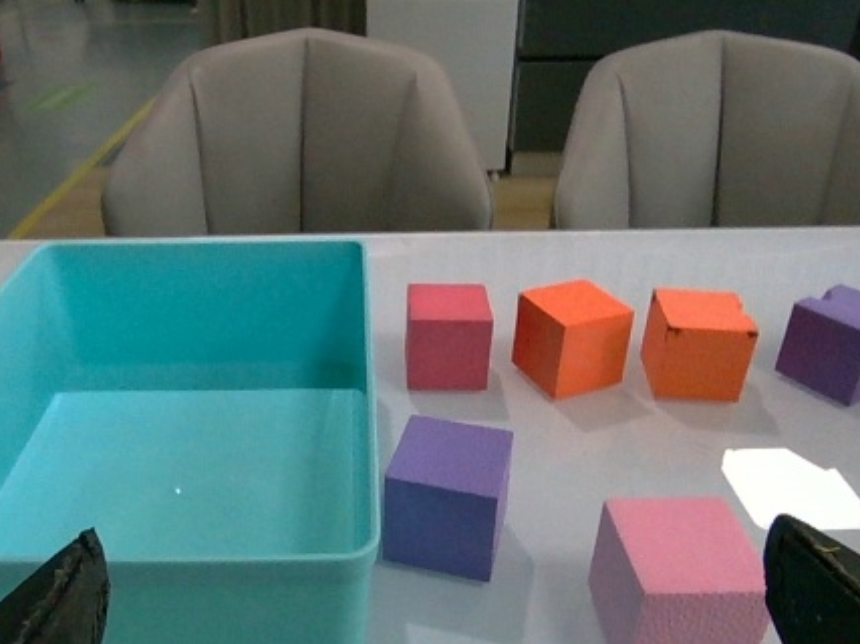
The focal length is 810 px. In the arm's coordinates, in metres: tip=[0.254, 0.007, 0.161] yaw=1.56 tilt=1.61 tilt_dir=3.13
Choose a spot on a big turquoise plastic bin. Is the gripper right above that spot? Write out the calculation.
Big turquoise plastic bin: at (224, 634)
Going straight down, the gripper lands: below the image
Offset right in the image ≈ -0.049 m
Offset up in the image ≈ 0.156 m
Image right, in the arm's axes = (cos(yaw), sin(yaw)) = (cos(1.56), sin(1.56)) = (0.011, 1.000)
Image up, in the arm's axes = (-sin(yaw), cos(yaw)) = (-1.000, 0.011)
Move = offset right × image right + offset up × image up = -0.049 × (0.011, 1.000) + 0.156 × (-1.000, 0.011) = (-0.157, -0.047) m
Goal = tip + move = (0.254, 0.007) + (-0.157, -0.047) = (0.097, -0.040) m
Length of the move = √((-0.157)² + (-0.047)²) = 0.164 m
Lined up (within 0.02 m)? 0.164 ≥ 0.02, so no
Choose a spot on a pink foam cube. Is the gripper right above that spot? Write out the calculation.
Pink foam cube: at (677, 586)
Going straight down, the gripper lands: below the image
Offset right in the image ≈ 0.141 m
Offset up in the image ≈ 0.176 m
Image right, in the arm's axes = (cos(yaw), sin(yaw)) = (cos(1.56), sin(1.56)) = (0.011, 1.000)
Image up, in the arm's axes = (-sin(yaw), cos(yaw)) = (-1.000, 0.011)
Move = offset right × image right + offset up × image up = 0.141 × (0.011, 1.000) + 0.176 × (-1.000, 0.011) = (-0.174, 0.143) m
Goal = tip + move = (0.254, 0.007) + (-0.174, 0.143) = (0.080, 0.150) m
Length of the move = √((-0.174)² + 0.143²) = 0.225 m
Lined up (within 0.02 m)? 0.225 ≥ 0.02, so no
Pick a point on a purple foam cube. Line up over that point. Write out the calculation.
Purple foam cube: at (448, 492)
Going straight down, the gripper lands: below the image
Offset right in the image ≈ 0.050 m
Offset up in the image ≈ 0.240 m
Image right, in the arm's axes = (cos(yaw), sin(yaw)) = (cos(1.56), sin(1.56)) = (0.011, 1.000)
Image up, in the arm's axes = (-sin(yaw), cos(yaw)) = (-1.000, 0.011)
Move = offset right × image right + offset up × image up = 0.050 × (0.011, 1.000) + 0.240 × (-1.000, 0.011) = (-0.239, 0.053) m
Goal = tip + move = (0.254, 0.007) + (-0.239, 0.053) = (0.015, 0.060) m
Length of the move = √((-0.239)² + 0.053²) = 0.245 m
Already lined up (within 0.02 m)? 0.245 ≥ 0.02, so no
